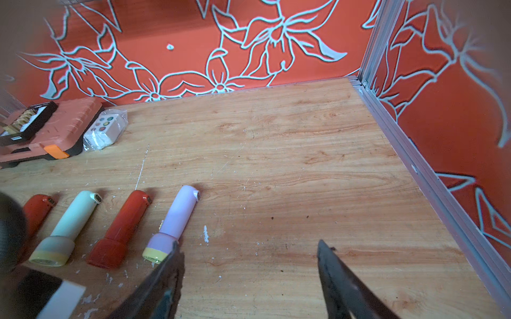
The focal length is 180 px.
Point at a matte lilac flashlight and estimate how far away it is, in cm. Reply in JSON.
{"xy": [158, 248], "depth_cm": 25.9}
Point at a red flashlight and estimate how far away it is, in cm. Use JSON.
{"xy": [107, 255], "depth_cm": 27.3}
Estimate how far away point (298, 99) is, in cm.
50.8
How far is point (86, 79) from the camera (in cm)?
58.9
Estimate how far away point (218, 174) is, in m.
0.38
